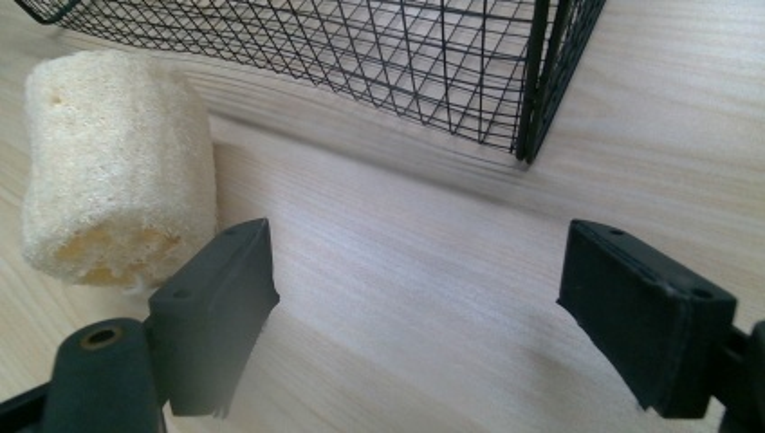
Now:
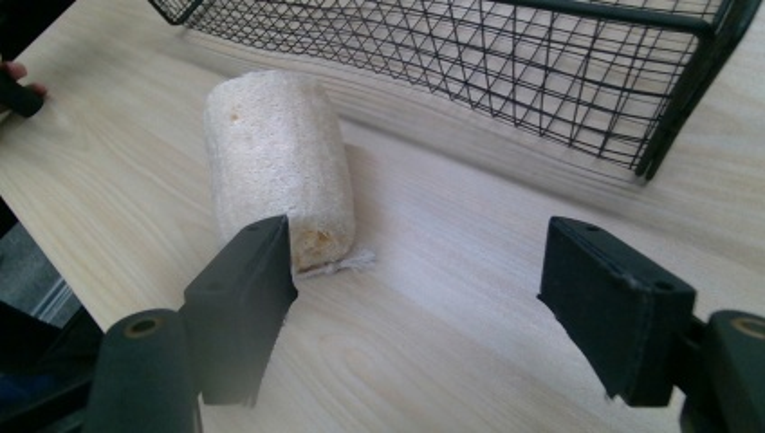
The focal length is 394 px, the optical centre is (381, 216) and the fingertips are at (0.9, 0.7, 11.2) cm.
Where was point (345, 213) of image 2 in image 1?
[191, 208]
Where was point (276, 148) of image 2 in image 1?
[104, 134]
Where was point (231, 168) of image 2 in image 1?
[43, 157]
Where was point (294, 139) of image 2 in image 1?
[130, 124]
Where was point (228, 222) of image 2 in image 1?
[32, 222]
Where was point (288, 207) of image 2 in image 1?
[106, 199]
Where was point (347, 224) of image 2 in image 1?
[194, 221]
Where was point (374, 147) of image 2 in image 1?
[253, 144]
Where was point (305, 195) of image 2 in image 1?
[132, 185]
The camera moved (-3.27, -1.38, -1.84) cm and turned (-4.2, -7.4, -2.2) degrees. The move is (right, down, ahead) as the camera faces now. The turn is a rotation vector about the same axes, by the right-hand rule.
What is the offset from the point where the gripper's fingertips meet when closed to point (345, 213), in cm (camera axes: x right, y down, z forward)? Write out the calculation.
In image 1: (191, 208)
Lens distortion: small
Corrected for the turn = (191, 208) rotated by (4.2, 7.4, 2.2) degrees = (251, 174)
Parallax in x = 251 - 345 = -94 px
Pixels from centre = 251 - 381 = -130 px
Depth = (focal length * move right - pixels from centre * move ahead) / parallax = (394 * (-3.27) - (-130) * (-1.84)) / (-94) = (-1288.38 - 239.2) / (-94) = -1527.58 / (-94) = 16.3 cm
Right of the camera = (x - centre x) * depth / focal length = (345 - 381) * 16.3 / 394 = -1.5 cm
Down from the camera = (y - centre y) * depth / focal length = (213 - 216) * 16.3 / 394 = -0.1 cm
Offset = (right, down, depth) - fingertips = (-1.5, -0.1, 16.3) - (0.9, 0.7, 11.2) = (-2.4, -0.8, 5.1) cm
Would the fingertips close on that exact spot? no
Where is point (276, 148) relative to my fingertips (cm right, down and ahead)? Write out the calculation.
In image 1: (104, 134)
Lens distortion: small
Corrected for the turn = (104, 134) rotated by (4.2, 7.4, 2.2) degrees = (174, 102)
Parallax in x = 174 - 276 = -102 px
Pixels from centre = 174 - 381 = -207 px
Depth = (focal length * move right - pixels from centre * move ahead) / parallax = (394 * (-3.27) - (-207) * (-1.84)) / (-102) = (-1288.38 - 380.88) / (-102) = -1669.26 / (-102) = 16.4 cm
Right of the camera = (x - centre x) * depth / focal length = (276 - 381) * 16.4 / 394 = -4.4 cm
Down from the camera = (y - centre y) * depth / focal length = (148 - 216) * 16.4 / 394 = -2.8 cm
Offset = (right, down, depth) - fingertips = (-4.4, -2.8, 16.4) - (0.9, 0.7, 11.2) = (-5.3, -3.5, 5.2) cm
Would the fingertips close on that exact spot? no
